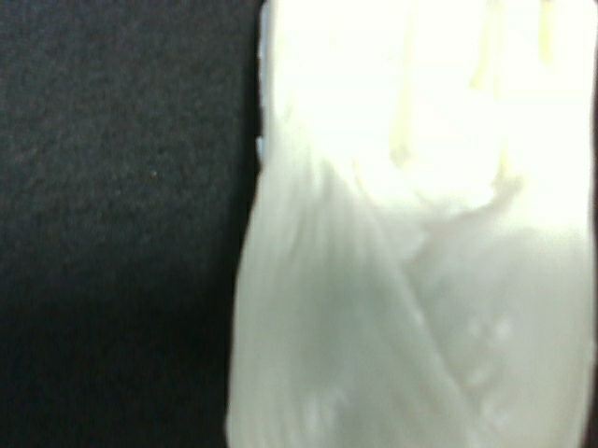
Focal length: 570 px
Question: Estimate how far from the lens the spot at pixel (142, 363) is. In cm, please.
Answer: The depth is 8.9 cm.

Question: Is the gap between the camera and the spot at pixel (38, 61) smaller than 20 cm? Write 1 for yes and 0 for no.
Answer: 1

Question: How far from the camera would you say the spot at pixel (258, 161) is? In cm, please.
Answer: Close to 8.9 cm.

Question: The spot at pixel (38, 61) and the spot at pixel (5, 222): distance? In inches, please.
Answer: Around 1.0 in.

